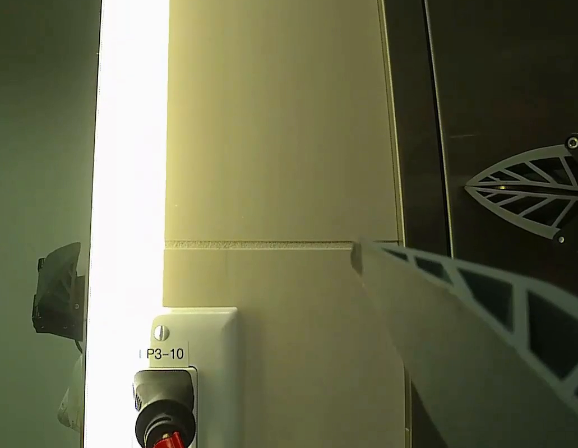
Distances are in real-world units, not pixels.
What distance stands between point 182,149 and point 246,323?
0.090 m

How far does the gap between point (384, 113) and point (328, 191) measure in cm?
5.4

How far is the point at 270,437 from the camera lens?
0.280m

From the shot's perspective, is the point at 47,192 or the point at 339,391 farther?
the point at 47,192

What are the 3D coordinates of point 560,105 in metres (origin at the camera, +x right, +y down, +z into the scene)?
(0.160, -0.065, 0.328)

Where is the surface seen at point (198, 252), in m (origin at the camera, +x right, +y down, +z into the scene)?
(-0.043, 0.016, 0.274)

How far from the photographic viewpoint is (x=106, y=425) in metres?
0.256

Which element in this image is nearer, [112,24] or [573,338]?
[573,338]

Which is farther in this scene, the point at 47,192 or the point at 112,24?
the point at 47,192

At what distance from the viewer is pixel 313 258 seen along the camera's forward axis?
0.948 feet

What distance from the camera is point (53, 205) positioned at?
1348mm

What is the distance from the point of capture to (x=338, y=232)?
0.293 meters

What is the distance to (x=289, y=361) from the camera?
28.3 cm

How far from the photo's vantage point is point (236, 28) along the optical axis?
28.3 cm

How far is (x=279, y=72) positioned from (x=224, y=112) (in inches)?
1.50

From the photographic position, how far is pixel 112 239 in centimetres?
26.2

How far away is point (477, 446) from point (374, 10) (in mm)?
265
